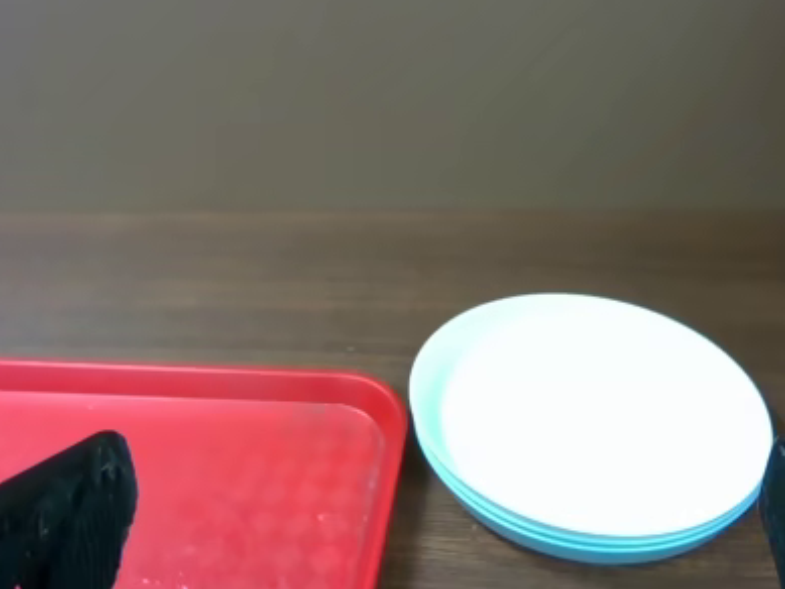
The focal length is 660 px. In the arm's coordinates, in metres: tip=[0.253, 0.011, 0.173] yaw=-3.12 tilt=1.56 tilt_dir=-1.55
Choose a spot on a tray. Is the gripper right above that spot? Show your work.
Tray: at (212, 450)
Spot straight below the gripper: below the picture
Offset right in the picture ≈ -0.135 m
Offset up in the picture ≈ 0.194 m
Picture right, in the arm's axes = (cos(yaw), sin(yaw)) = (cos(-3.12), sin(-3.12)) = (-1.000, -0.022)
Picture up, in the arm's axes = (-sin(yaw), cos(yaw)) = (0.022, -1.000)
Move = offset right × picture right + offset up × picture up = -0.135 × (-1.000, -0.022) + 0.194 × (0.022, -1.000) = (0.139, -0.191) m
Goal = tip + move = (0.253, 0.011) + (0.139, -0.191) = (0.392, -0.180) m
Length of the move = √(0.139² + (-0.191)²) = 0.236 m
Lined up (within 0.02 m)? 0.236 ≥ 0.02, so no
